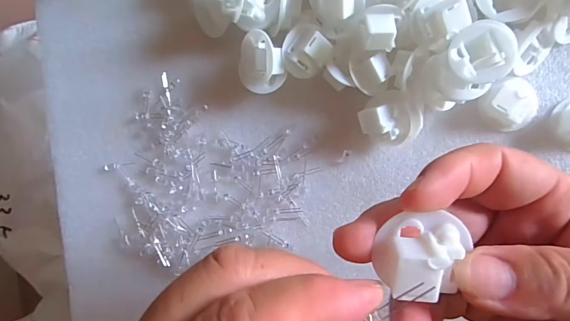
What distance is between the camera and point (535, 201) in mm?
131

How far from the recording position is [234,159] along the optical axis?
10.45 inches

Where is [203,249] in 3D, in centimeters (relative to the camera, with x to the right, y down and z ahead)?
(-5.8, 6.4, 27.3)

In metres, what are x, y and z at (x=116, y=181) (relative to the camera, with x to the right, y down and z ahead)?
(-0.128, 0.016, 0.290)

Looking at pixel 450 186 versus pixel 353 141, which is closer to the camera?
pixel 450 186

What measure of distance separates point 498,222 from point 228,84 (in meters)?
0.190

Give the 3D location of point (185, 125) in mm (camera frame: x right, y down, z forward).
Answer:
(-71, -25, 274)

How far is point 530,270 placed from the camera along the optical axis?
11.6 centimetres

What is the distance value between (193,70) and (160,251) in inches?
5.16

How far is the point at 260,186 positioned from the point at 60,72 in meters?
0.179

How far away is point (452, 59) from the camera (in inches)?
7.98

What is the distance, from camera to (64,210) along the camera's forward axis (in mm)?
294

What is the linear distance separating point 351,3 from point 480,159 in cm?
13.4

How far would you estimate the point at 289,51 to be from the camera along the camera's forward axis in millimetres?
237

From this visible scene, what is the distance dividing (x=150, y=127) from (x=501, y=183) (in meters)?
0.231

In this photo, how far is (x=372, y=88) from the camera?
23.4 centimetres

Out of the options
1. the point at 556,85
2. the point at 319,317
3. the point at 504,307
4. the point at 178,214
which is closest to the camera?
the point at 319,317

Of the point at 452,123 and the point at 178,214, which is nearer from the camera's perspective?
the point at 452,123

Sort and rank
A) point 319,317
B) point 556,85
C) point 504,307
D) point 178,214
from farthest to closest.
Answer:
1. point 178,214
2. point 556,85
3. point 504,307
4. point 319,317

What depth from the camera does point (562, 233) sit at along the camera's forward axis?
5.19 inches

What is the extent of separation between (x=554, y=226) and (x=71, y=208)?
1.008 feet

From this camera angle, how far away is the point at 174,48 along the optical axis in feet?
0.919

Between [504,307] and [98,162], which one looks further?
[98,162]
